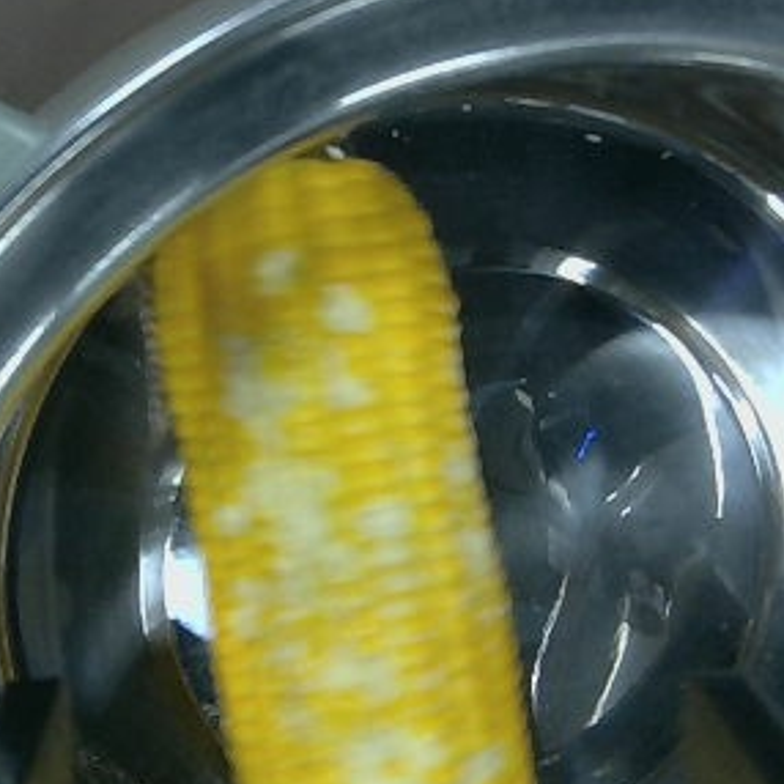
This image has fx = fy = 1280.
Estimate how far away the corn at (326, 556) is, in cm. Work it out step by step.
Real size ≈ 4.5 cm
Edges: (210, 577), (488, 528)
Apparent size = sqrt((488 - 210)^2 + (577 - 528)^2) = 282 px
Distance = focal length * real size / apparent size = 1280 * 4.5 / 282 = 20.4 cm
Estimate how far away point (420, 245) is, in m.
0.201
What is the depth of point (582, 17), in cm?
16.1
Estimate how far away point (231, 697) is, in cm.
20.9
